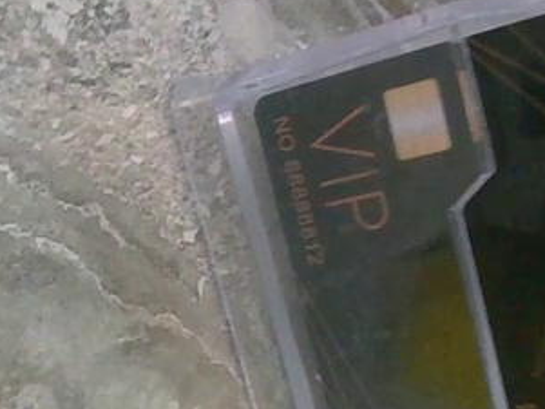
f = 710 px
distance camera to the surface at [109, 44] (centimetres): 12
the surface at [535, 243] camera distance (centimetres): 10
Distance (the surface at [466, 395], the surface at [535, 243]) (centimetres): 3
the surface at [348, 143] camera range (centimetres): 11
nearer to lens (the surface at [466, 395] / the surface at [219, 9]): surface at [466, 395]
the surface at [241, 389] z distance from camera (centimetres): 12
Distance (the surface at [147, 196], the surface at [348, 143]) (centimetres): 3
